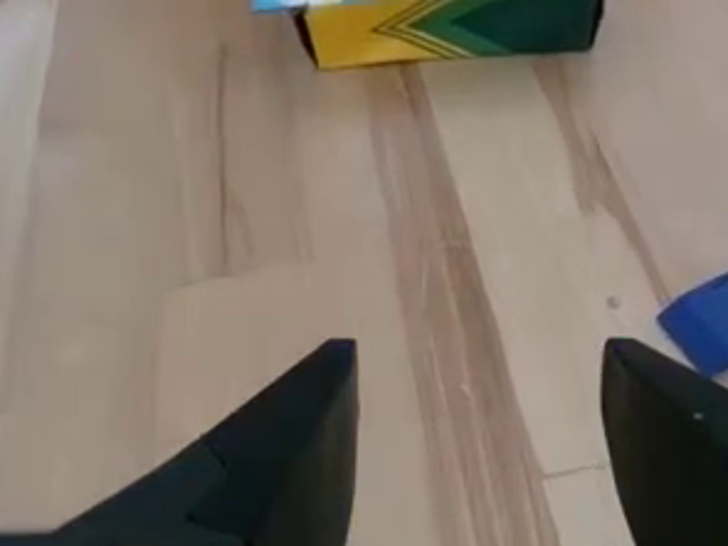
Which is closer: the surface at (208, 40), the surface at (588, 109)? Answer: The surface at (588, 109)
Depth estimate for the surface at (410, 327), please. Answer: Approx. 0.22 m
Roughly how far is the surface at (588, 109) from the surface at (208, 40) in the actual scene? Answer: Approx. 0.15 m
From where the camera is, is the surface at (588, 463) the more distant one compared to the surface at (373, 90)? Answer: No
